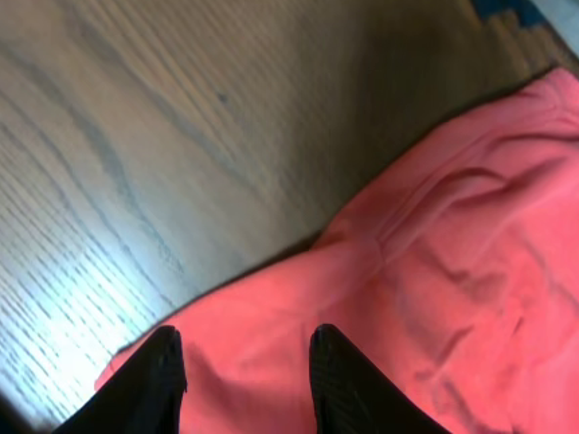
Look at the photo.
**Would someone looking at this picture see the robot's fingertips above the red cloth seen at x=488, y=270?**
No

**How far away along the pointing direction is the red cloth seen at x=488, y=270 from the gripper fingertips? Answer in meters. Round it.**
About 0.16 m

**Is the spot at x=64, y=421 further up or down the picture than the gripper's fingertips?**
Down

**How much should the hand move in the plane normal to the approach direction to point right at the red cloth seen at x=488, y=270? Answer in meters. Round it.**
0.16 m to the right and 0.10 m down

